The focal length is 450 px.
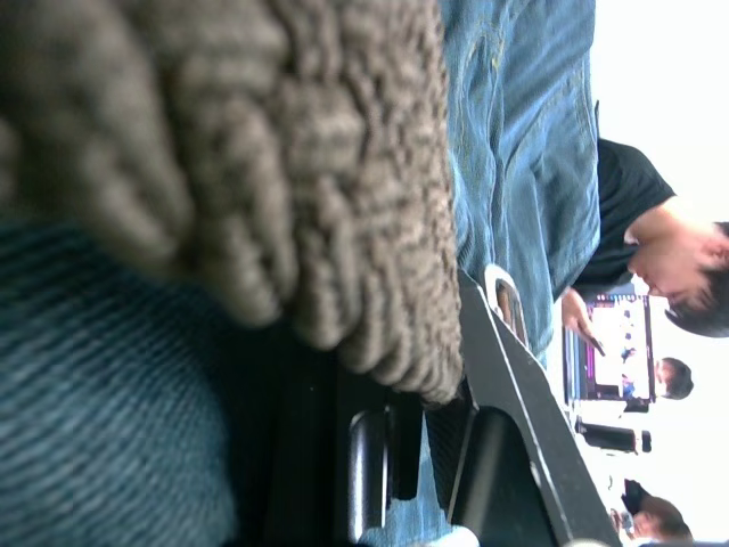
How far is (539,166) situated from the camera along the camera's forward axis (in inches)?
10.80

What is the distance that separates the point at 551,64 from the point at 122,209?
0.831 feet

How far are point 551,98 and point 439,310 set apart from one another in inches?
9.47

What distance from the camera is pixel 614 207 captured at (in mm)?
905

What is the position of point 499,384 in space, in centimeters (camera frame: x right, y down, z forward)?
(1.8, 1.5, 6.0)

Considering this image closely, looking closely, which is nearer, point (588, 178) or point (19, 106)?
point (19, 106)

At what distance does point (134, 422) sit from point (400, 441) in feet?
0.119

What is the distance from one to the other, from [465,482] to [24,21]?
0.070 metres

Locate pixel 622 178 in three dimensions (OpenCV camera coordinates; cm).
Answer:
(52.2, -19.1, 88.9)

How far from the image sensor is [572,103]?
0.271 metres

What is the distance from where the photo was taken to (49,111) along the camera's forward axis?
0.118 feet

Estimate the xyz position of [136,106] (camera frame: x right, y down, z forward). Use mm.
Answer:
(-19, -14, 38)

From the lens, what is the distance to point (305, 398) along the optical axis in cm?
6.2

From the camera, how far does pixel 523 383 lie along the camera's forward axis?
0.060 metres

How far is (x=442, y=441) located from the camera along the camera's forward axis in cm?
6.4

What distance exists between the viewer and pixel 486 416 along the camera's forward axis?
0.189 feet

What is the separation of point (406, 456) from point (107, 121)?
2.29 inches

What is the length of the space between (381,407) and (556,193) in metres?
0.274

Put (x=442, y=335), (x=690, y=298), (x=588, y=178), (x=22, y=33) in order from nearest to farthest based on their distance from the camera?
(x=22, y=33)
(x=442, y=335)
(x=588, y=178)
(x=690, y=298)

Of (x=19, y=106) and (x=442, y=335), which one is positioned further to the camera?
(x=442, y=335)

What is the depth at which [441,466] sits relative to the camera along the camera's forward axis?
2.58 inches

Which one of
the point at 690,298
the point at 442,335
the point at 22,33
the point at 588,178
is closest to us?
the point at 22,33
